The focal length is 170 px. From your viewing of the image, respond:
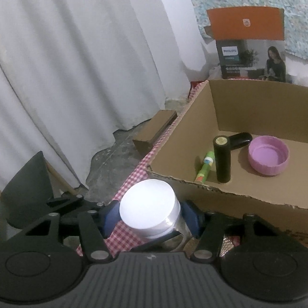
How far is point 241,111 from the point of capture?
11.16 inches

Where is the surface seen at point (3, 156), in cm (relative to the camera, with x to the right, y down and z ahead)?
(-78.4, 0.7, 66.8)

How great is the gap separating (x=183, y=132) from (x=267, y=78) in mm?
1006

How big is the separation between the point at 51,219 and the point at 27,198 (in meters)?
0.61

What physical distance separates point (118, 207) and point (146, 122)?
127.5 cm

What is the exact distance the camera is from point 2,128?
2.122 feet

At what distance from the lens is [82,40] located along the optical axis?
0.83 meters

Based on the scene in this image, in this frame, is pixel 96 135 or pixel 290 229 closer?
pixel 290 229

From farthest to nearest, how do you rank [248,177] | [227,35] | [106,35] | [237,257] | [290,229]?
[106,35], [227,35], [248,177], [290,229], [237,257]

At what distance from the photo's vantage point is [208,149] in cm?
29.5

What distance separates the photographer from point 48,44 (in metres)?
0.71

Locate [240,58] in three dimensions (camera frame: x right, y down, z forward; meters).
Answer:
(0.514, -0.573, 0.846)

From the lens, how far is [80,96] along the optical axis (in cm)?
98.2

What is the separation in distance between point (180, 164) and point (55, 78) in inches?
37.24

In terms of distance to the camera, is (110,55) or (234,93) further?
(110,55)

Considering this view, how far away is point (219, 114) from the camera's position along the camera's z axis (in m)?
0.31

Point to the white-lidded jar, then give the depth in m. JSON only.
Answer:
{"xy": [151, 211], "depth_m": 0.115}

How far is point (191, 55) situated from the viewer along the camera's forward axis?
1292 mm
